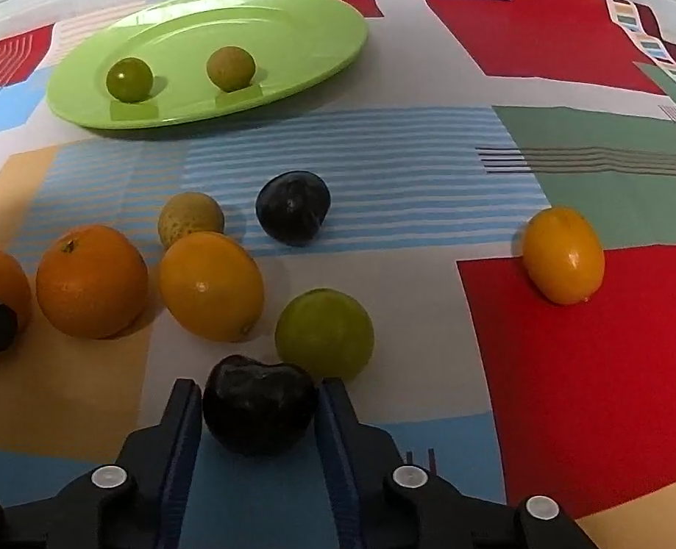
> Tell me the distance from the viewpoint to the point at x=601, y=523.
Looks like 10.8 centimeters.
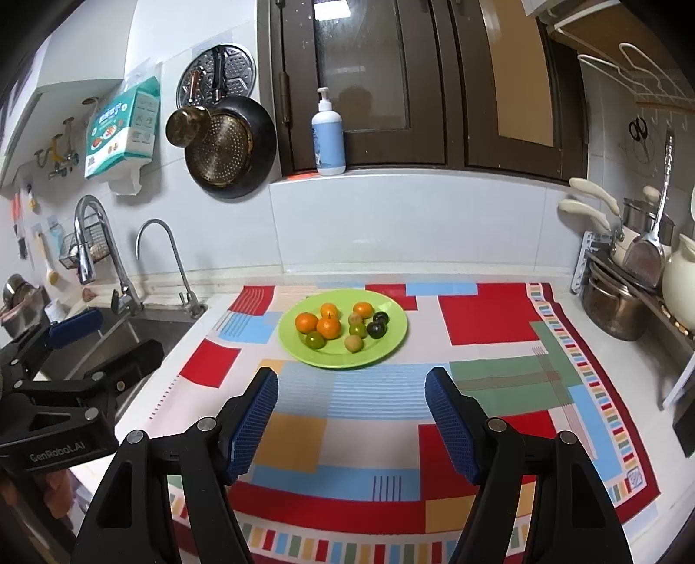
> Tell me the distance from the viewpoint to the point at x=381, y=250.
Looks like 54.7 centimeters.
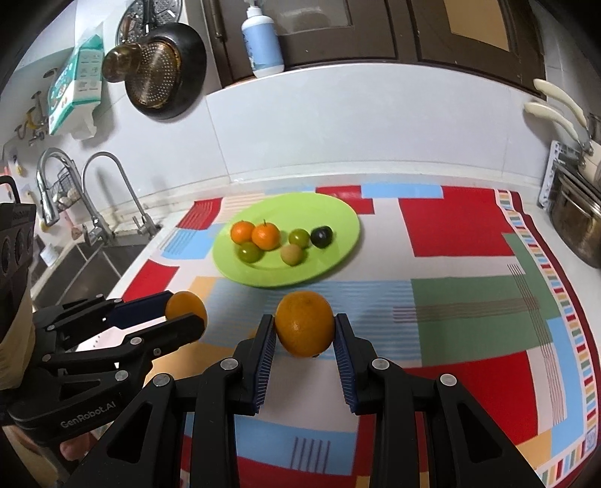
> Tell me the distance from the viewpoint to the point at x=279, y=134.
Looks like 38.3 centimeters.
